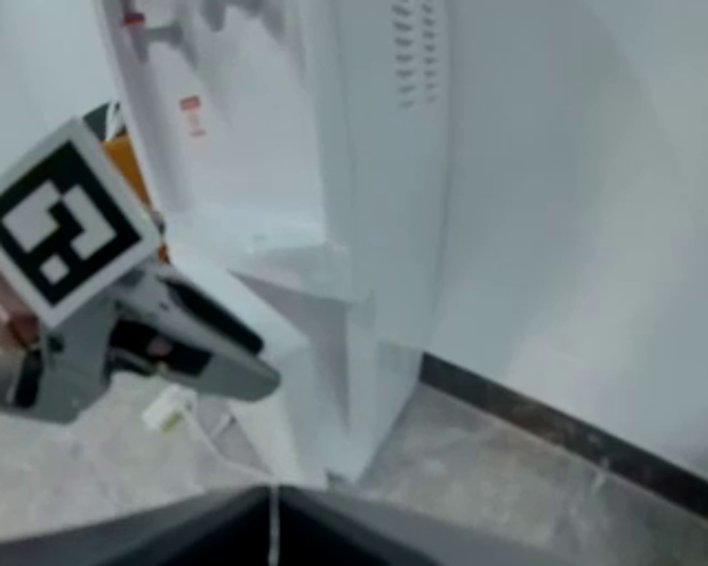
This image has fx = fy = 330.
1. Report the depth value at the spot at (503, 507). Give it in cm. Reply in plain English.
Somewhere near 47.9 cm.
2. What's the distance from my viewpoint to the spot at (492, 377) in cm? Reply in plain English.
The camera is 59.9 cm from the spot at (492, 377).
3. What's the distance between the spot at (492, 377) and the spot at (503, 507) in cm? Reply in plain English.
The distance is about 23.0 cm.
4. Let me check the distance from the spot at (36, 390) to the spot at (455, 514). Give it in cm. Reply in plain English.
Roughly 59.2 cm in a straight line.
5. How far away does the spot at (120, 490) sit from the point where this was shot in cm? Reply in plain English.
Roughly 45.6 cm.
